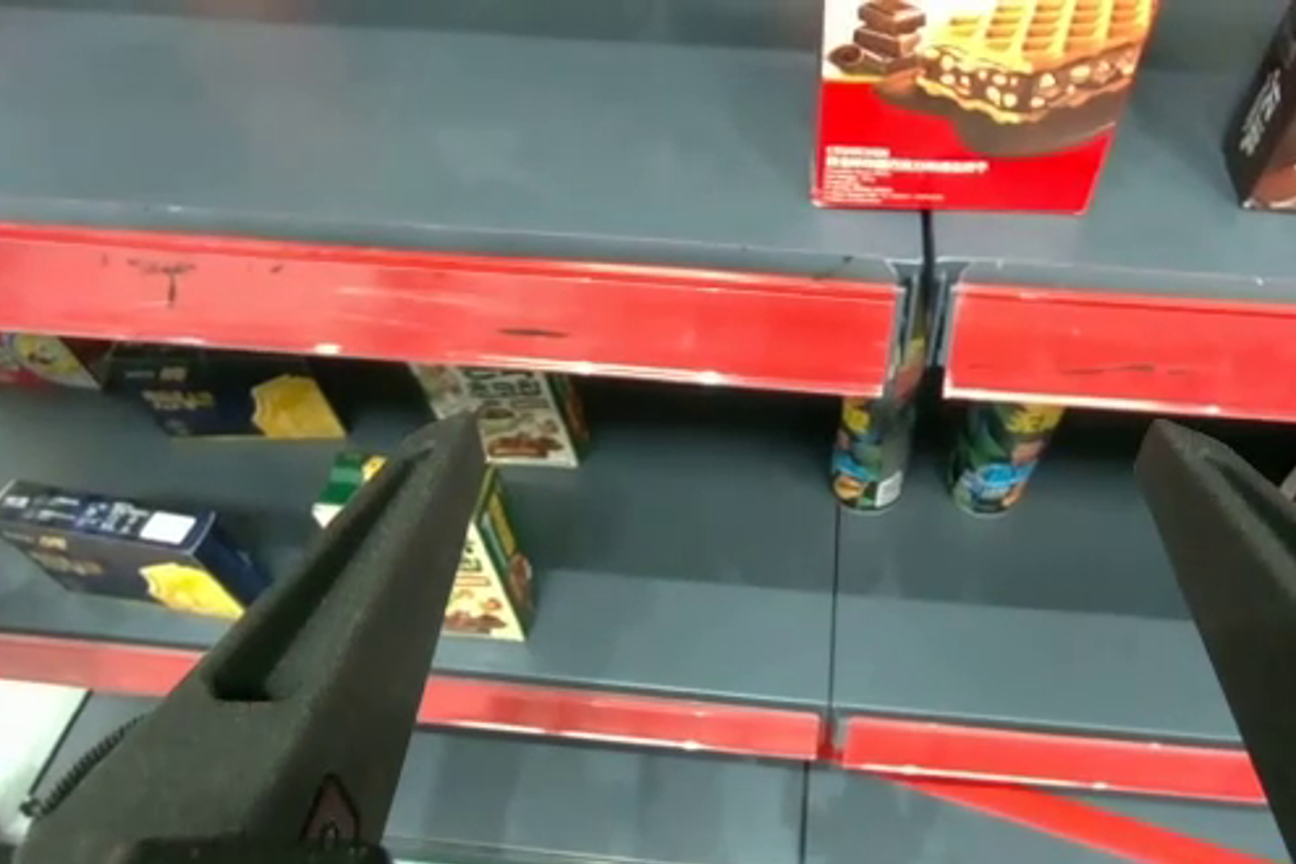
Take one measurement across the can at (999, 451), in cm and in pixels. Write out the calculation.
Physical size ≈ 6.6 cm
Endpoints: (959, 430), (1033, 469)
Size in the image = √((1033 − 959)² + (469 − 430)²) = 84 px
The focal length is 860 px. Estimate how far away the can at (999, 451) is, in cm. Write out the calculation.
Distance = focal length × physical size ÷ size in the image = 860 × 6.6 ÷ 84 = 67.6 cm
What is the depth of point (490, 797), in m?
1.012
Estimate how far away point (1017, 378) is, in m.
0.307
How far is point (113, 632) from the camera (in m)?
0.667
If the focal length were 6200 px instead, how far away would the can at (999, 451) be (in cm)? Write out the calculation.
Distance = focal length × physical size ÷ size in the image = 6200 × 6.6 ÷ 84 = 487.1 cm
